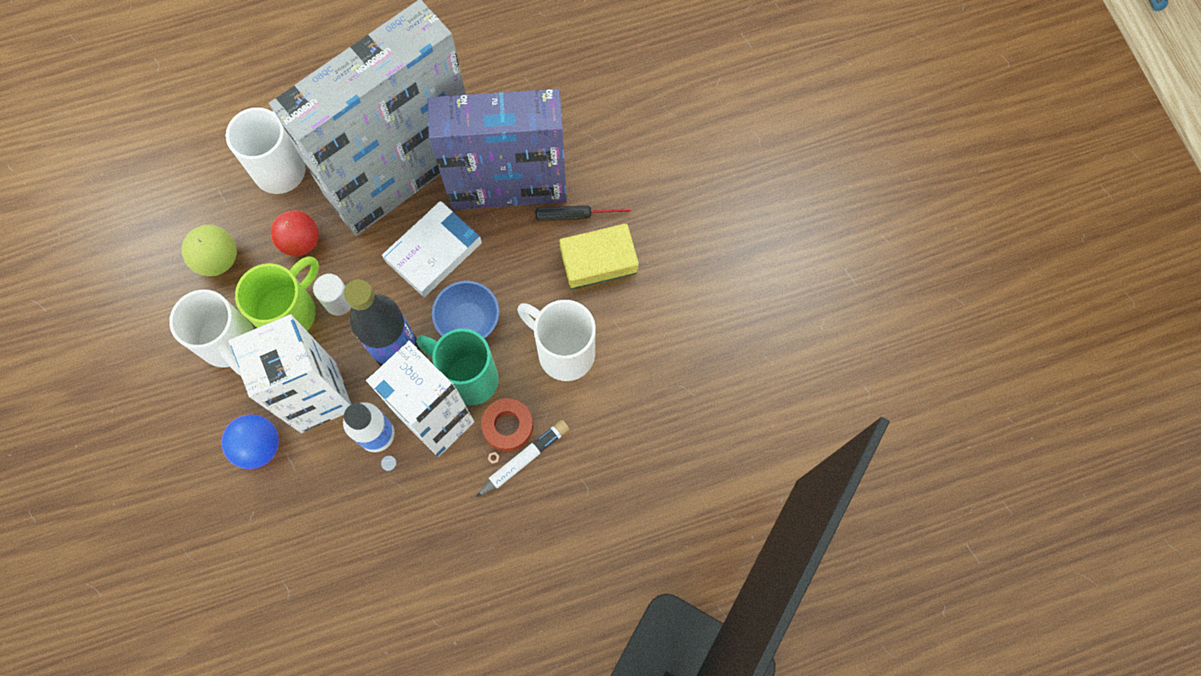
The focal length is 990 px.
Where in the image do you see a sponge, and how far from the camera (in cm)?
(599, 256), 130.4 cm

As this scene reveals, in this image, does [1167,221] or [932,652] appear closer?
[932,652]

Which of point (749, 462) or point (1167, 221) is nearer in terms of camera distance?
point (749, 462)

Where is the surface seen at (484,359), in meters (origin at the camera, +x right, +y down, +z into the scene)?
(-0.152, 0.029, 1.297)

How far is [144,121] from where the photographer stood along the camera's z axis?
139.6 centimetres

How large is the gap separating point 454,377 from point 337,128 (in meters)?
0.351

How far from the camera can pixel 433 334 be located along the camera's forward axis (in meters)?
1.310

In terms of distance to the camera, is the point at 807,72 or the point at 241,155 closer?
the point at 241,155

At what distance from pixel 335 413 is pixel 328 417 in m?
0.012

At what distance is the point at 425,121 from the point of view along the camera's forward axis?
4.063 ft

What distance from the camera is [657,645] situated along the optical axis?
1191mm

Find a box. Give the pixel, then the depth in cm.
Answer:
(499,147), 120.1 cm

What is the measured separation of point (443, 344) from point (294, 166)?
0.350m

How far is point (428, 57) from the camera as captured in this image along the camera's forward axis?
113.3 cm

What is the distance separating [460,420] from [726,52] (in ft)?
2.169

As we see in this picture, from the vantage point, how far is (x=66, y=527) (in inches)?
48.61

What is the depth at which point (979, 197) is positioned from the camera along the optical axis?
4.508 ft

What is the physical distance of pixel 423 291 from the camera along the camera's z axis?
1.306 metres

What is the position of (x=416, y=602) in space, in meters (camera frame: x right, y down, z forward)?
(-0.225, 0.323, 1.212)
